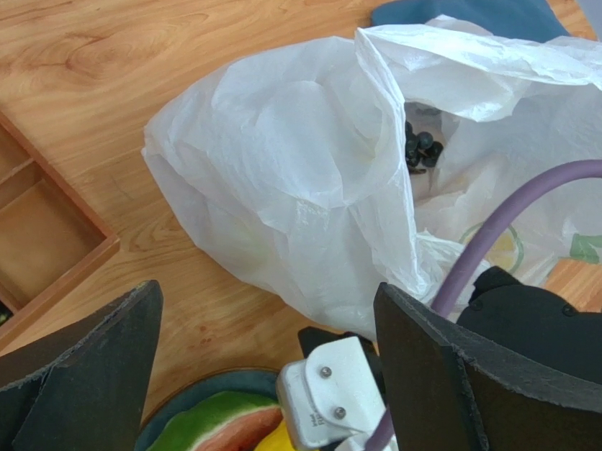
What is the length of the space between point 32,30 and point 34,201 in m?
0.16

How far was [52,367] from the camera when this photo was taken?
77mm

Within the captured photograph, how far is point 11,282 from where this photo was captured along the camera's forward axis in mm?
355

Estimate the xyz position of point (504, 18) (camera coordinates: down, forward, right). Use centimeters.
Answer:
(-24.7, 57.7, 24.1)

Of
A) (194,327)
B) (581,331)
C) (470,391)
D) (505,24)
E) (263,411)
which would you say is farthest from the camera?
(505,24)

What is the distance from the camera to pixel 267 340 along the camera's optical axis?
0.42m

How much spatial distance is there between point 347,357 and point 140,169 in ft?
0.92

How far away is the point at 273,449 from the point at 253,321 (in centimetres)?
11.7

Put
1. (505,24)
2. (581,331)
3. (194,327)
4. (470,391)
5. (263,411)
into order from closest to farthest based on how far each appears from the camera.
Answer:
(470,391), (581,331), (263,411), (194,327), (505,24)

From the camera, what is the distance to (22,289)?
35.7 centimetres

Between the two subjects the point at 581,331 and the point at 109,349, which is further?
the point at 581,331

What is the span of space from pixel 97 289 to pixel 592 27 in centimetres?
76.9

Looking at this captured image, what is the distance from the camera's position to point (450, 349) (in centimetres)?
9.1

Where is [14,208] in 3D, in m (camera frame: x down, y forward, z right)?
(-0.014, 0.368, -0.236)

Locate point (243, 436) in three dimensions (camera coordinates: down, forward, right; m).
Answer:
(0.163, 0.352, -0.044)

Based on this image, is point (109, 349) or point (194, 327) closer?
point (109, 349)

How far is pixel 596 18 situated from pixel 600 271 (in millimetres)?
389

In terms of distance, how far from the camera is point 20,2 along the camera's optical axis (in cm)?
41.2

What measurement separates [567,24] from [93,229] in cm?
68.7

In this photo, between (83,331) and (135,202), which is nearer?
(83,331)

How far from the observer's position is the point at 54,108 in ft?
1.32

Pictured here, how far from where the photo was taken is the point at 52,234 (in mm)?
374

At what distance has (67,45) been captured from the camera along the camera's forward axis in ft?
1.37
